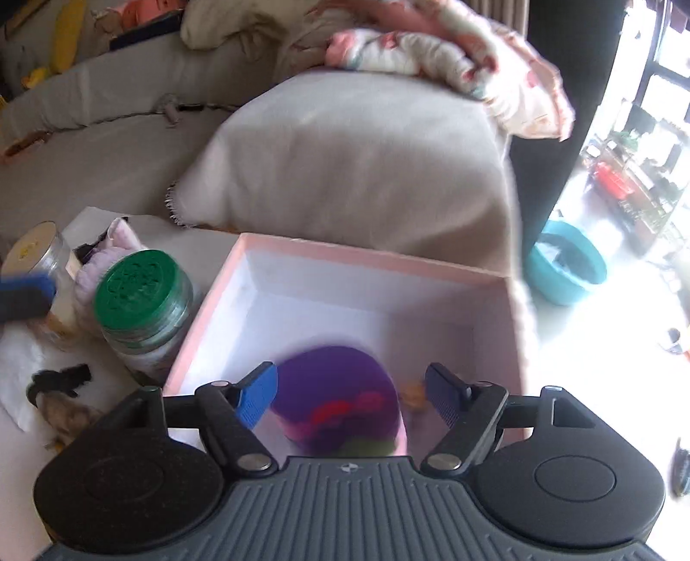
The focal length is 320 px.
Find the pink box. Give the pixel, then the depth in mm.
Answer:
(371, 255), 215 mm

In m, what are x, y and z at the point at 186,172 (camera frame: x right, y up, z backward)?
(-0.153, 0.115, -0.261)

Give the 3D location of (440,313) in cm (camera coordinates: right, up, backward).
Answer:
(7.3, -1.6, -24.9)

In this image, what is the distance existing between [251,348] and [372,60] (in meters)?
0.33

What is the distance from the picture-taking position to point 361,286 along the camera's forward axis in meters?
0.24

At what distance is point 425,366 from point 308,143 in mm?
195

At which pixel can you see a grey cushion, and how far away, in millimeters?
(367, 164), 231 millimeters

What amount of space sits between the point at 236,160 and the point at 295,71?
0.30 m

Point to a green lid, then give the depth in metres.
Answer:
[138,294], 0.166 metres

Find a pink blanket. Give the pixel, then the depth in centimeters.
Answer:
(453, 61), 27.5 centimeters

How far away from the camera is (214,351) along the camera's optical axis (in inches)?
7.89

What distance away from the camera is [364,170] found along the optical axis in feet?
0.77

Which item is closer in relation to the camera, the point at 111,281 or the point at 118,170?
the point at 111,281

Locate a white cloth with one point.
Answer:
(17, 367)

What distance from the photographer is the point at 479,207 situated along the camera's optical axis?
0.727ft

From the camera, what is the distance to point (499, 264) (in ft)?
0.75

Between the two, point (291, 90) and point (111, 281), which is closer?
point (111, 281)

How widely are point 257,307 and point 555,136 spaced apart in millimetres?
485

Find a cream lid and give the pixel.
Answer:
[35, 255]

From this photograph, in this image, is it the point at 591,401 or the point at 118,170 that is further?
the point at 591,401

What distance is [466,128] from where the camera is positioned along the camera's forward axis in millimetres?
233

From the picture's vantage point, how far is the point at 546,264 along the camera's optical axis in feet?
3.03

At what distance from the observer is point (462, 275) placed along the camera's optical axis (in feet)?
0.70
